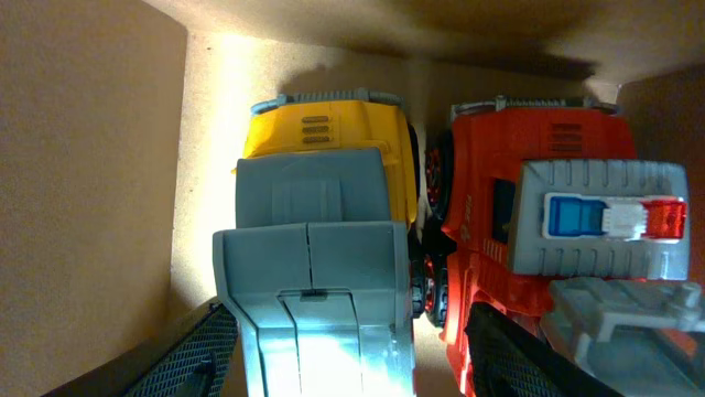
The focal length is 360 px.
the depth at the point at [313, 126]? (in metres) 0.104m or so.
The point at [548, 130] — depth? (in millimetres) Somewhere near 101mm.
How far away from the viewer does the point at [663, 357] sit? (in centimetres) 7.6cm.
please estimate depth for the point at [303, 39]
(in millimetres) 146mm.
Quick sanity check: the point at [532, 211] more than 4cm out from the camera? Yep
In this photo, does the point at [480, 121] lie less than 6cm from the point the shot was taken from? Nope
